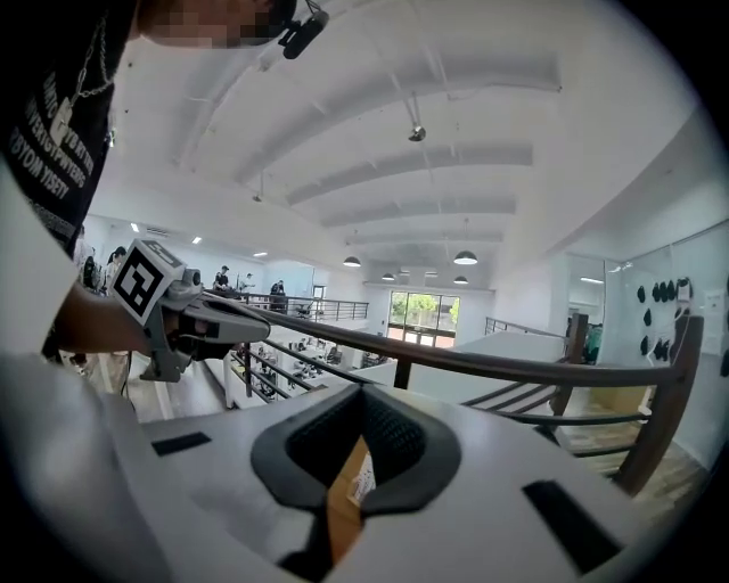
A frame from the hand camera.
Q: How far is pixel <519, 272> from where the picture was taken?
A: About 3.03m
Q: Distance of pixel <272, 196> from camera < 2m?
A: Nope
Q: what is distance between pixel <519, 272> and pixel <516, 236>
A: About 0.86m
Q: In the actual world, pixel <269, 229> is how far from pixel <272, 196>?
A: About 0.98m
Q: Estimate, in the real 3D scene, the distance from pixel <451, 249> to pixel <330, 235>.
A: About 4.17m
